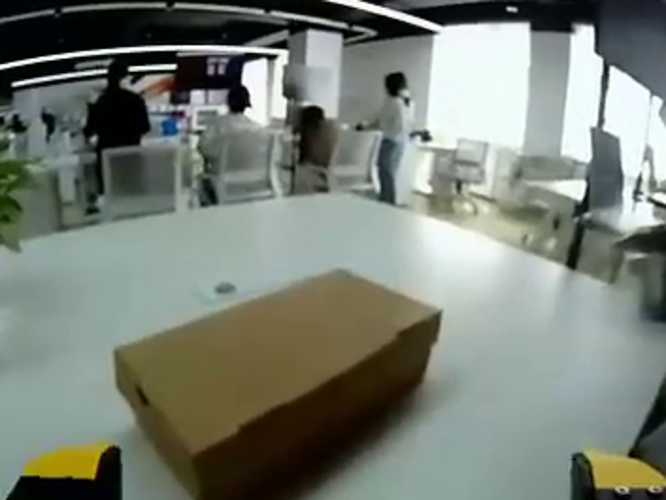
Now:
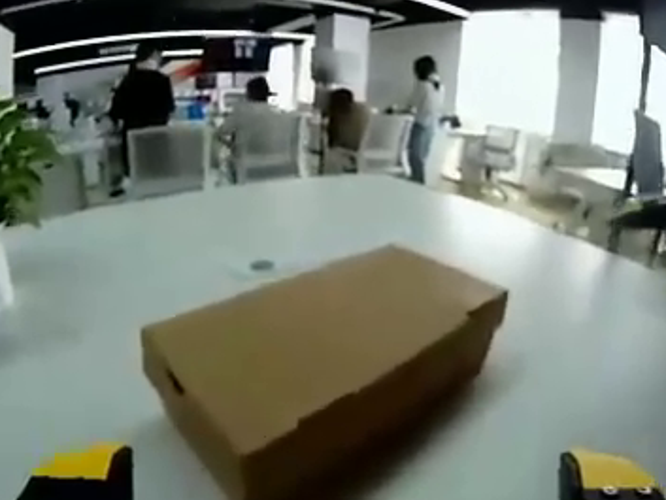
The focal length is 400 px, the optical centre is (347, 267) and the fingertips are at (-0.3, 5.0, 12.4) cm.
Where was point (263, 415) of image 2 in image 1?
[212, 421]
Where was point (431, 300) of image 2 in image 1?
[365, 322]
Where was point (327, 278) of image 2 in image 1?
[279, 301]
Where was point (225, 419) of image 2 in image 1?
[181, 425]
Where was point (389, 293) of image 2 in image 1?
[330, 315]
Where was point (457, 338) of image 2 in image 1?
[384, 357]
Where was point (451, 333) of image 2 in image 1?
[378, 352]
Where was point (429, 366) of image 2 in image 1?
[354, 382]
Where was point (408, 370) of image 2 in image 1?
[338, 384]
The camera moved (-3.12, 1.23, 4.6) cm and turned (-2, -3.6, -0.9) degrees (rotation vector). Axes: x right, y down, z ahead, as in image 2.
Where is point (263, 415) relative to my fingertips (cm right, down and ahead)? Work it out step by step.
Same point in image 1: (212, 421)
Lens distortion: too large to triangulate
Estimated depth: about 21.4 cm
Right of the camera: about -4.8 cm
Down from the camera: about 8.4 cm
From the fingertips = (right, down, depth) - fingertips = (-4.8, 8.4, 21.4) - (-0.3, 5.0, 12.4) = (-4.5, 3.4, 9.0) cm
Between the fingers? no
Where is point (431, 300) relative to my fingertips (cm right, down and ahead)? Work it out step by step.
Same point in image 1: (365, 322)
Lens distortion: small
Without the rotation = (365, 322) rotated by (2, 3.6, 0.9) degrees = (389, 309)
Disparity in x = 389 - 431 = -42 px
Pixels from centre = 389 - 347 = 42 px
Depth = (focal length * move right - pixels from centre * move ahead) / disparity = (400 * (-3.12) - 42 * 4.6) / (-42) = (-1248 - 193.2) / (-42) = -1441.2 / (-42) = 34.3 cm
Right of the camera = (x - centre x) * depth / focal length = (431 - 347) * 34.3 / 400 = 7.2 cm
Down from the camera = (y - centre y) * depth / focal length = (300 - 267) * 34.3 / 400 = 2.8 cm
From the fingertips = (right, down, depth) - fingertips = (7.2, 2.8, 34.3) - (-0.3, 5.0, 12.4) = (7.5, -2.2, 21.9) cm
Between the fingers? no
